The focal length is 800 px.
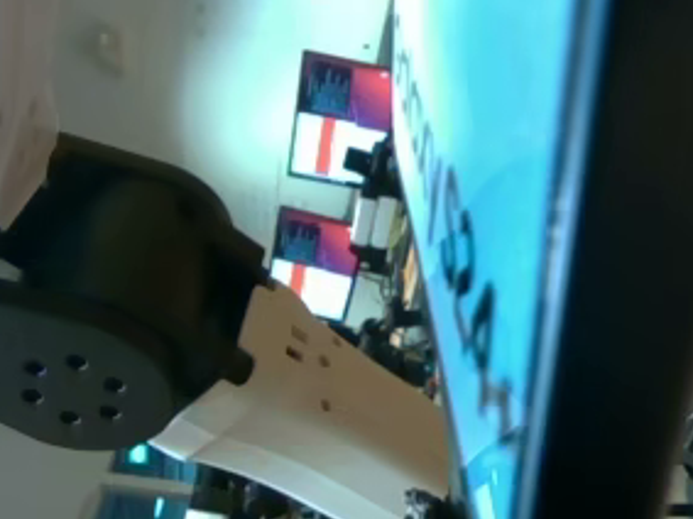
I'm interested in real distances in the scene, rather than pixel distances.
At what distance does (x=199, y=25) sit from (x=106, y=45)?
0.45 meters

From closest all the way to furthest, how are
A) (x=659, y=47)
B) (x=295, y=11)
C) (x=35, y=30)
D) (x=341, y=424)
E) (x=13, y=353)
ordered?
(x=659, y=47) < (x=35, y=30) < (x=13, y=353) < (x=341, y=424) < (x=295, y=11)

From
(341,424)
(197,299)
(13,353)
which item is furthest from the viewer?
(341,424)

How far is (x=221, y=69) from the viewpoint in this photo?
3.75 meters

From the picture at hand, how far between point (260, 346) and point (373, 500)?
0.267 feet

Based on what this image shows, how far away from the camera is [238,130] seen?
12.550 feet

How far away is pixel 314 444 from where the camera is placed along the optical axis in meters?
0.30

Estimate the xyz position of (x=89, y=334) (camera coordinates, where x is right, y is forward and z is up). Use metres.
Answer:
(-0.074, 0.254, -0.022)

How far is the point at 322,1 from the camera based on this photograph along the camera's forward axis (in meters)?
3.57

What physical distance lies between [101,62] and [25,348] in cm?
385.0

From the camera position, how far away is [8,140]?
248mm

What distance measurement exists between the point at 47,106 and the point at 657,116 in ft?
0.85

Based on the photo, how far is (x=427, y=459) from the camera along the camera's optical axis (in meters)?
0.32

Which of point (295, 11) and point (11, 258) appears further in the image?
point (295, 11)

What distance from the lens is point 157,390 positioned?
26.5 centimetres

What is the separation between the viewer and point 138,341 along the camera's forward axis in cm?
25.8

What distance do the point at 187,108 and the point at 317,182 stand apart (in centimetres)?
98.2

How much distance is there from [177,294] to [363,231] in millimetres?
2405

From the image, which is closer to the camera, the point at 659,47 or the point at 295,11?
the point at 659,47

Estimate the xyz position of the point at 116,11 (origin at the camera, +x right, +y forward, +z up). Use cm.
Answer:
(-99.5, 378.2, 110.8)

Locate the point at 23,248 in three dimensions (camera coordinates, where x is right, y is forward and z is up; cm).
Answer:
(-10.0, 27.6, 0.4)

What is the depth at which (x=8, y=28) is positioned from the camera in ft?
0.73

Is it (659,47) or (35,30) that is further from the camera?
(35,30)
